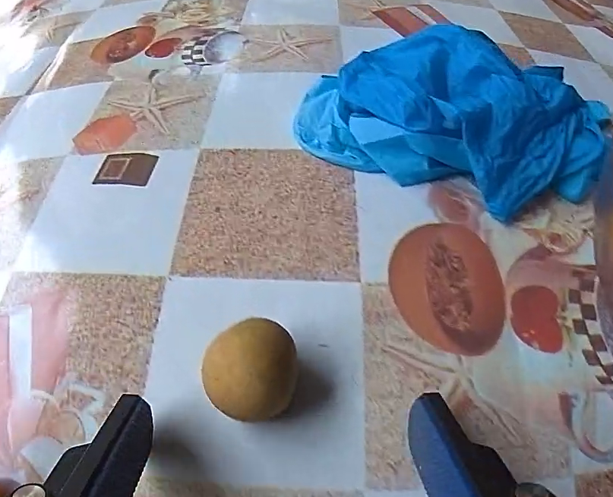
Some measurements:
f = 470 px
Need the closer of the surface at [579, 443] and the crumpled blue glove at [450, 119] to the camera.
surface at [579, 443]
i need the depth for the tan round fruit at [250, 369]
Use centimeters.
10.8
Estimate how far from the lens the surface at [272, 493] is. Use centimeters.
10.9
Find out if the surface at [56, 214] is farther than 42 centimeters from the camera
nope
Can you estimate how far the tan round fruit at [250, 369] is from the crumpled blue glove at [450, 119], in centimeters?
11.1
